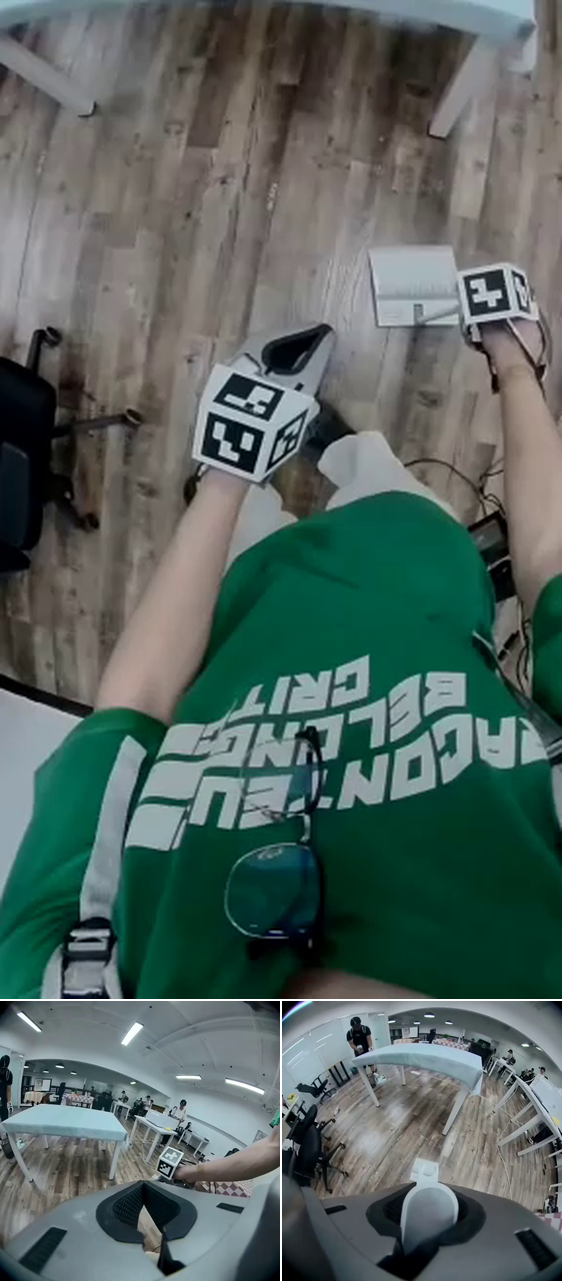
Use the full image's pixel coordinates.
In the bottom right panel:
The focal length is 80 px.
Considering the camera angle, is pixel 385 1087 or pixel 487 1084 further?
pixel 487 1084

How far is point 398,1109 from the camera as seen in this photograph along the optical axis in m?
1.14

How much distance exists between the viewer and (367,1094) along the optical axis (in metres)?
1.34

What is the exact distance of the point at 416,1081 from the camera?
149.3 cm

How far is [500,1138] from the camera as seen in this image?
0.95 meters

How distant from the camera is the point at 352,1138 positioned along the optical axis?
3.105 feet

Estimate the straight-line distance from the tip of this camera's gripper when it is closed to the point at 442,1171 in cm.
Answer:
76.0

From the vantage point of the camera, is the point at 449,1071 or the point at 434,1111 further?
the point at 434,1111

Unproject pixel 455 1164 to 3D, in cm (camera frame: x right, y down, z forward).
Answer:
(35.0, 25.4, 81.8)

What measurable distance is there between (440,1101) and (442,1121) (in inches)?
16.34

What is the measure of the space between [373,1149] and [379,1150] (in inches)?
3.12

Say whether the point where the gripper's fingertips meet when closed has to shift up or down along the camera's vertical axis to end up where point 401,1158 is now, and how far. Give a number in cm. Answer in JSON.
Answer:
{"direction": "down", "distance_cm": 12.5}

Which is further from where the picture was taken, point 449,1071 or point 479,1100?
point 479,1100

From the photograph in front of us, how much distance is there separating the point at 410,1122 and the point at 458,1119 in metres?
0.65

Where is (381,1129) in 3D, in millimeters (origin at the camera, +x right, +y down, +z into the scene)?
(-510, -143, 998)

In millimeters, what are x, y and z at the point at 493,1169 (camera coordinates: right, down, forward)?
(866, 350, 773)

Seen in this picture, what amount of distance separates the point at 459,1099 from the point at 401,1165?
0.78m

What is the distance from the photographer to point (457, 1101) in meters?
0.52

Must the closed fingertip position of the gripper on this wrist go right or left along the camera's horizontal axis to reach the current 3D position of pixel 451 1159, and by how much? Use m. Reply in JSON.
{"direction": "right", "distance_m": 0.319}

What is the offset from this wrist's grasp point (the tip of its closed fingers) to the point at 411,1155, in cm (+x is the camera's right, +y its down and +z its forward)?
(-10.8, 9.7, 75.8)

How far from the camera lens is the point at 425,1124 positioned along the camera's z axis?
102.9 cm

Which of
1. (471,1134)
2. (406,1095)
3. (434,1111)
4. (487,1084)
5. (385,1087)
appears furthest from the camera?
(487,1084)

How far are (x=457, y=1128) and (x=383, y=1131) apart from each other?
94.5 centimetres

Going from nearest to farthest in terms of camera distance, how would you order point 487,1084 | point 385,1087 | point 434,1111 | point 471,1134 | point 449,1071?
point 449,1071 < point 471,1134 < point 434,1111 < point 385,1087 < point 487,1084

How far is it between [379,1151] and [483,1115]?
5.218 feet

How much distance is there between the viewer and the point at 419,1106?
1163 millimetres

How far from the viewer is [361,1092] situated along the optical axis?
54.71 inches
